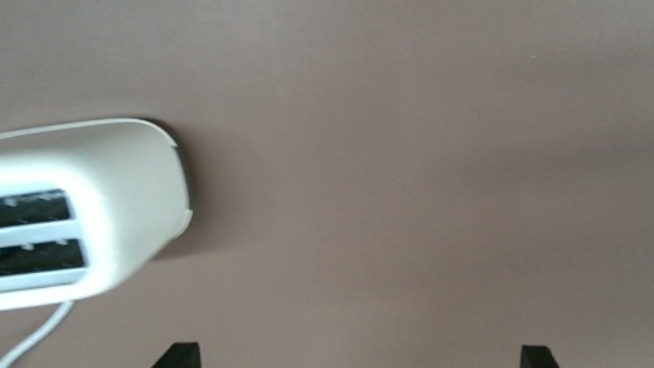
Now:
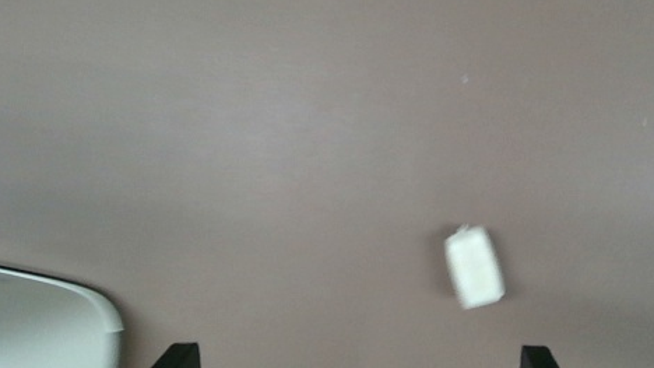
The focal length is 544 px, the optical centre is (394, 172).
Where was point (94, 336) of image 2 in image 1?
[157, 148]
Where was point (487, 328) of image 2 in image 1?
[495, 36]
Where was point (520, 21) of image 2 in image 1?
out of view
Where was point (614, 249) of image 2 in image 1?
out of view
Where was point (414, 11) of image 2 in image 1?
out of view
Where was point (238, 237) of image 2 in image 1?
[249, 26]
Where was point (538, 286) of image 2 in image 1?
out of view
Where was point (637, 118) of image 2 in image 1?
out of view
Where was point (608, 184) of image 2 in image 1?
out of view
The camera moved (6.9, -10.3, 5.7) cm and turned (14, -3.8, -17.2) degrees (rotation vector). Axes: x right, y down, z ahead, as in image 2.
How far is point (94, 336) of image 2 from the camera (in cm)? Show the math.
In image 1: (157, 148)
Lens distortion: small
Without the rotation = (157, 148) rotated by (-14, 3.8, 17.2) degrees = (195, 216)
Parallax in y = 216 - 336 = -120 px
Pixels from centre = 216 - 172 = 44 px
Depth = (focal length · move down - pixels from centre · move ahead) / parallax = (544 · (-10.3) - 44 · 5.7) / (-120) = (-5603.2 - 250.8) / (-120) = -5854 / (-120) = 48.8 cm
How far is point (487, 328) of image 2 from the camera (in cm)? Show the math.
In image 1: (495, 36)
Lens distortion: small
Without the rotation = (495, 36) rotated by (-14, 3.8, 17.2) degrees = (546, 209)
Parallax in y = 209 - 328 = -119 px
Pixels from centre = 209 - 172 = 37 px
Depth = (focal length · move down - pixels from centre · move ahead) / parallax = (544 · (-10.3) - 37 · 5.7) / (-119) = (-5603.2 - 210.9) / (-119) = -5814.1 / (-119) = 48.9 cm
